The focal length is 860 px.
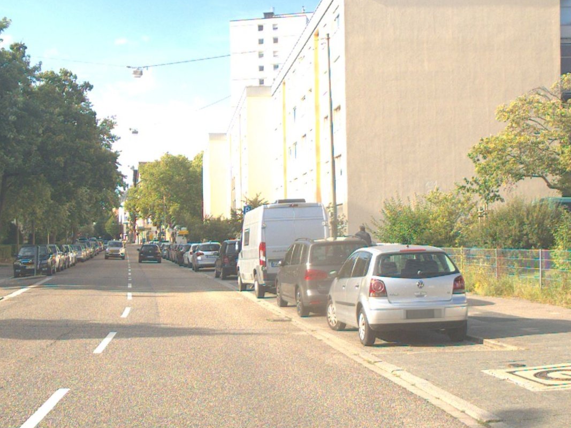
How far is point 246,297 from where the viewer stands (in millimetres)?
24543

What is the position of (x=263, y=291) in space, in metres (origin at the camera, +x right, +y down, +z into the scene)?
(-0.63, 2.09, 24.33)

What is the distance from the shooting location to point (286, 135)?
256 ft

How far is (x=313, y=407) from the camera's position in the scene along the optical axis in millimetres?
8202

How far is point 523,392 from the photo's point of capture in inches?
340

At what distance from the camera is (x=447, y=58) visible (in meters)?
49.8

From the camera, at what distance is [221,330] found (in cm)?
1545

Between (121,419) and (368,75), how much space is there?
43.1 metres

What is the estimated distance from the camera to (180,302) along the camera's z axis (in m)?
22.8

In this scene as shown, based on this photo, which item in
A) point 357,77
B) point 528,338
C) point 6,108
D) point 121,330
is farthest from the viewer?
point 357,77

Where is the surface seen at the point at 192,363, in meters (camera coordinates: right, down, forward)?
(-1.20, 1.86, 11.15)

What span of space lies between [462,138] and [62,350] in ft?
132

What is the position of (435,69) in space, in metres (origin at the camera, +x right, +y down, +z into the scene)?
(8.44, -7.78, 49.73)

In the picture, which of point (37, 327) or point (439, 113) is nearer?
point (37, 327)

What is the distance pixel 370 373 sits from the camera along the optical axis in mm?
10466

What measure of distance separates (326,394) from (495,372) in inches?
91.3

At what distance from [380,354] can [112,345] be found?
3.98 m

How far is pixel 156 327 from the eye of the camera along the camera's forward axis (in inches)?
614

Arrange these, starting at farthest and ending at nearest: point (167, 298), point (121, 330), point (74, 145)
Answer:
1. point (74, 145)
2. point (167, 298)
3. point (121, 330)

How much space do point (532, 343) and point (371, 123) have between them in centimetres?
3768

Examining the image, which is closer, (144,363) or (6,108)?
(144,363)

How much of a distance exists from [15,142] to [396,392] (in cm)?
2382

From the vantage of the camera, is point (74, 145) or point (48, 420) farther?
point (74, 145)
